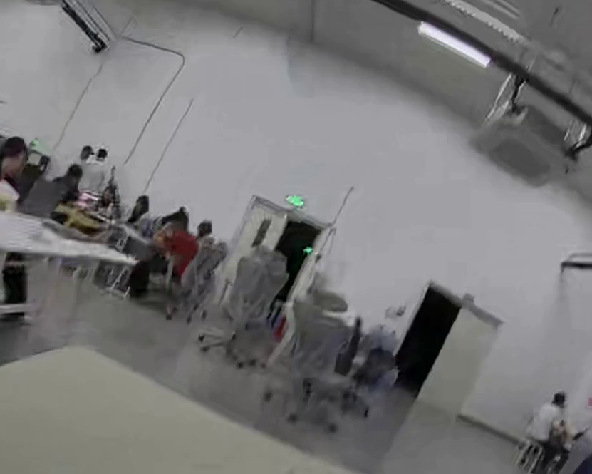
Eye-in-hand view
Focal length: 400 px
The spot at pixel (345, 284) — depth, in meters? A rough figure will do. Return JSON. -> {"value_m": 7.29}
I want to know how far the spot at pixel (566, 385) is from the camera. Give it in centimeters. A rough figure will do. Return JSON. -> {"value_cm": 679}
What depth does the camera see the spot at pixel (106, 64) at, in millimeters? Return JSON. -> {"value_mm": 8154}
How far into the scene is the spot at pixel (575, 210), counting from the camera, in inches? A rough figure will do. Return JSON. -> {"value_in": 285}
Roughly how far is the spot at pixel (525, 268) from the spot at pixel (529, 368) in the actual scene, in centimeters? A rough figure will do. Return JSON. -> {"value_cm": 206}
